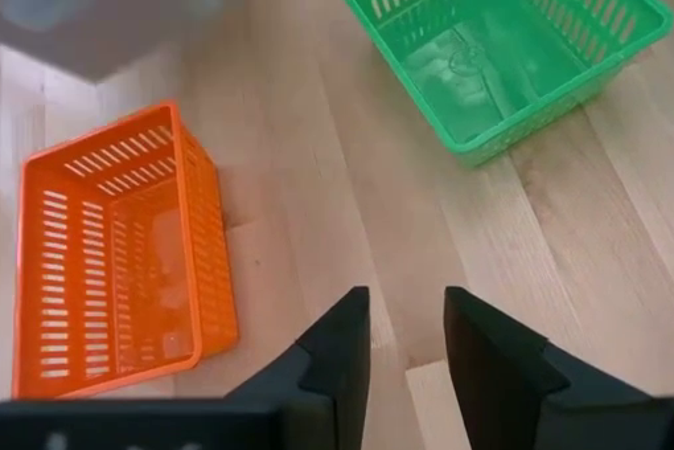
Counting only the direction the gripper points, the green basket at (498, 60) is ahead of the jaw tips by 7.4 inches.
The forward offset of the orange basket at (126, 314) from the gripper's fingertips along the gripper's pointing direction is 5.8 inches.
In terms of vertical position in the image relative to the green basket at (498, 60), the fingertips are further down.
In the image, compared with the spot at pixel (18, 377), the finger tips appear higher.
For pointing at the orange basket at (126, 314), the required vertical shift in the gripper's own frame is down.
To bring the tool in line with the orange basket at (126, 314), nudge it left.
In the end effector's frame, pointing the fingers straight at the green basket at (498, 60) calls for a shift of 2.6 inches right and 2.6 inches up.
